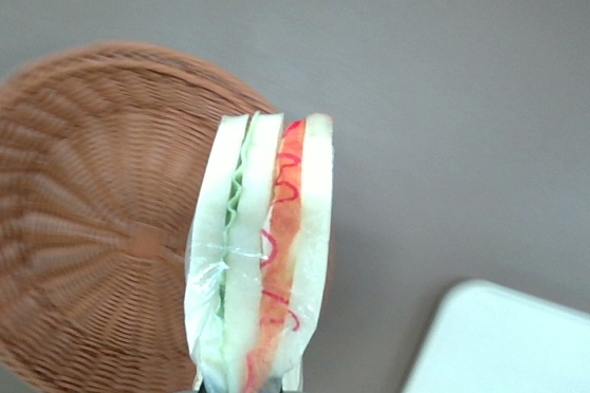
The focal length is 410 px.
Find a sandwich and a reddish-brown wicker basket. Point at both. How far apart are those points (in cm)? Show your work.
Sandwich: at (260, 257), depth ~ 14.4 cm
Reddish-brown wicker basket: at (66, 246), depth ~ 34.9 cm
Gap across the image ~ 17.5 cm
Depth gap = 34.9 - 14.4 = 20.5 cm
Distance = sqrt(gap across the image**2 + depth gap**2) = sqrt(17.5**2 + 20.5**2) = 27.0 cm
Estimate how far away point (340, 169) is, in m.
0.355
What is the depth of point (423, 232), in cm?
36.9
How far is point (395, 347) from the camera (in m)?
0.390
